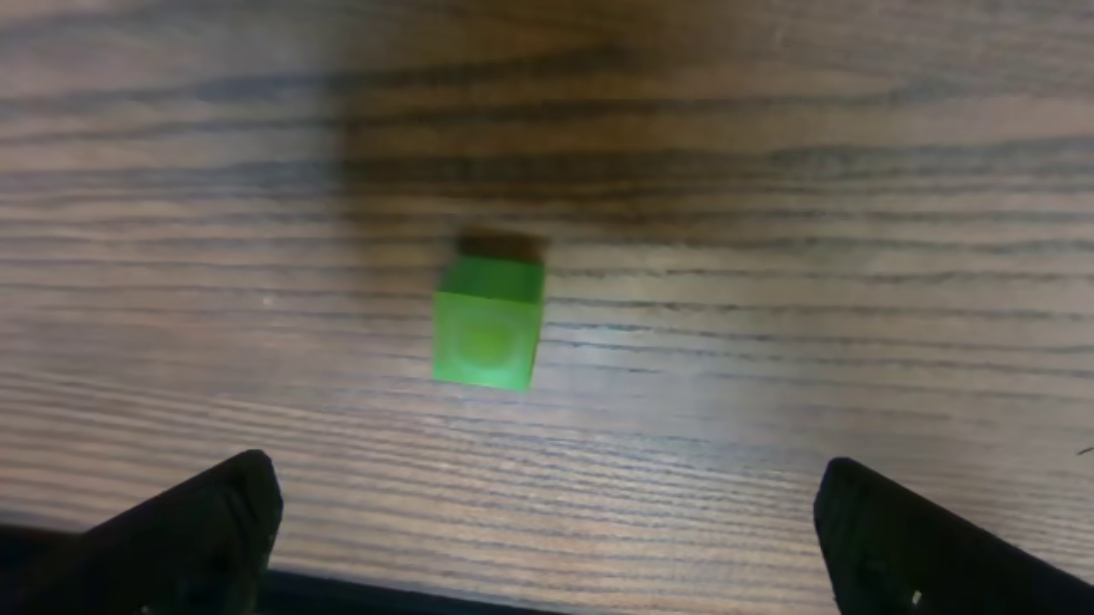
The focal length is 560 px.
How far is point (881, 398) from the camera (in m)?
0.168
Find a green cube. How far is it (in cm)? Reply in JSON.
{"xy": [488, 298], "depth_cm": 13.3}
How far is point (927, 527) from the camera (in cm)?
7.4
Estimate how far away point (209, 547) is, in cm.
7.9
